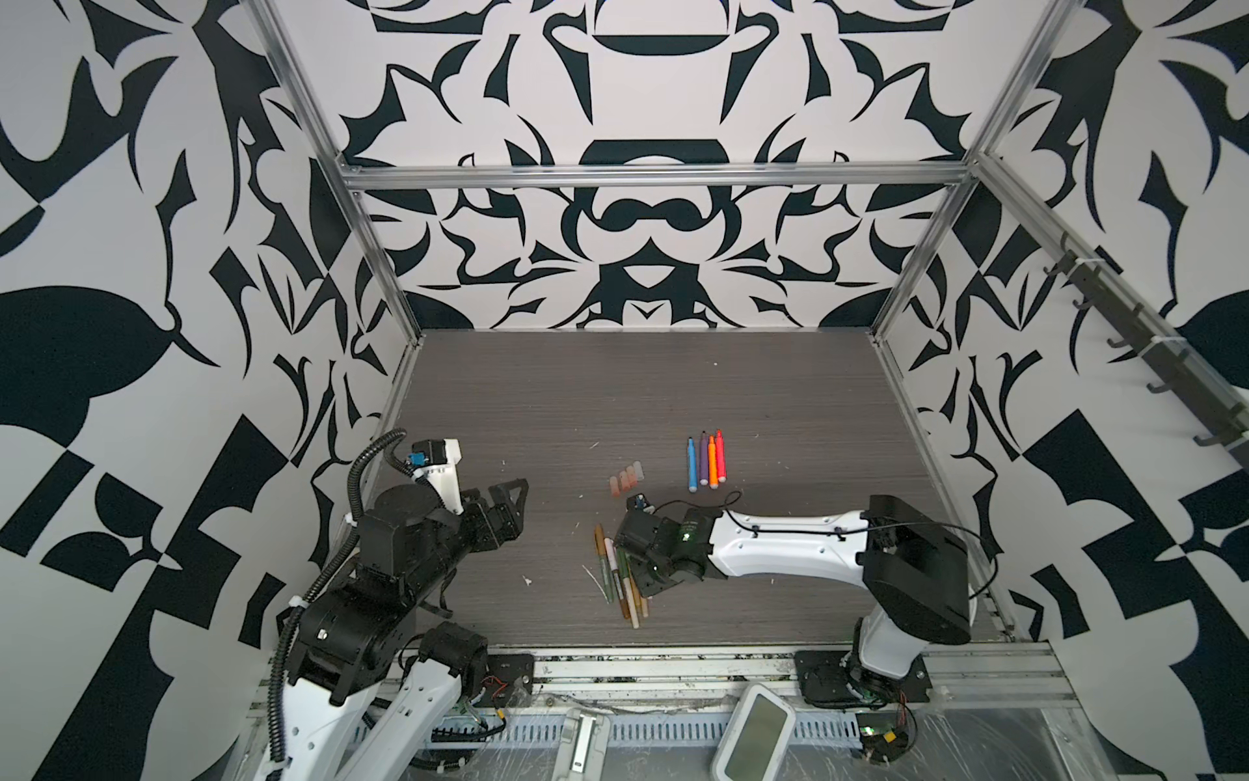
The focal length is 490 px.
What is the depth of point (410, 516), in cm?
45.9
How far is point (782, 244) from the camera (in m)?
1.092
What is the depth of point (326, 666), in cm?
41.9
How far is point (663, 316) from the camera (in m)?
1.249
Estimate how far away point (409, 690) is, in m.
0.602
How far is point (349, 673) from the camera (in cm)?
41.5
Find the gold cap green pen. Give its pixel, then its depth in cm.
(609, 593), 83.2 cm
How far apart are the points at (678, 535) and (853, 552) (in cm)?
21.4
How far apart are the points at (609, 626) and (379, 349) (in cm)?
76.4
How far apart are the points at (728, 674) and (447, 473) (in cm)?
53.6
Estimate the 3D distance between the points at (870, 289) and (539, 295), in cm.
79.5
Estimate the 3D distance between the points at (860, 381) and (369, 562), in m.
1.073
